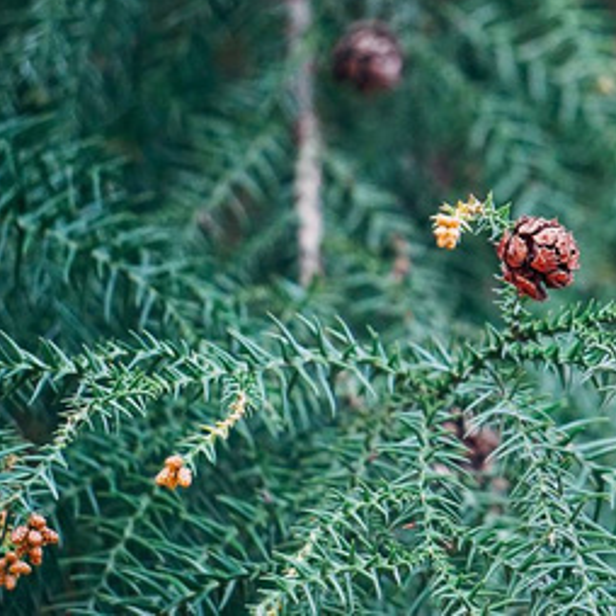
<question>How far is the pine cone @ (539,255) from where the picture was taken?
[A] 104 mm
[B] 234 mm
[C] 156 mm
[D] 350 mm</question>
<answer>D</answer>
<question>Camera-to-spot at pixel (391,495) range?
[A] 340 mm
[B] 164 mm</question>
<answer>A</answer>
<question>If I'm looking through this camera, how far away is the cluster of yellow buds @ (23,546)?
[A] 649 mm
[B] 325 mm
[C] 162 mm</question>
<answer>B</answer>
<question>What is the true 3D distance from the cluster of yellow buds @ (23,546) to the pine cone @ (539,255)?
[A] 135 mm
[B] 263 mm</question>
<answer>A</answer>
